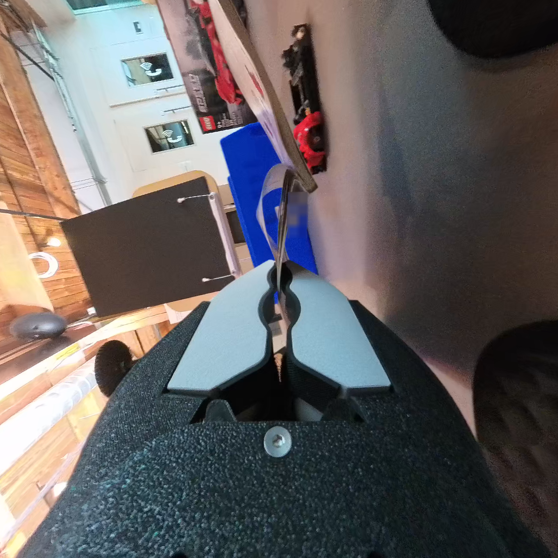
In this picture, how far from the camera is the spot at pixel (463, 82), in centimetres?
10.4
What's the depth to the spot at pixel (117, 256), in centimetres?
64.3
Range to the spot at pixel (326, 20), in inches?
7.4
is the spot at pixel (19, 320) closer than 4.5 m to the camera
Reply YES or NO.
YES
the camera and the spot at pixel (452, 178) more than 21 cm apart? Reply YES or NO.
NO
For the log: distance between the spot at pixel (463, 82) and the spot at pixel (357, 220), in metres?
0.128
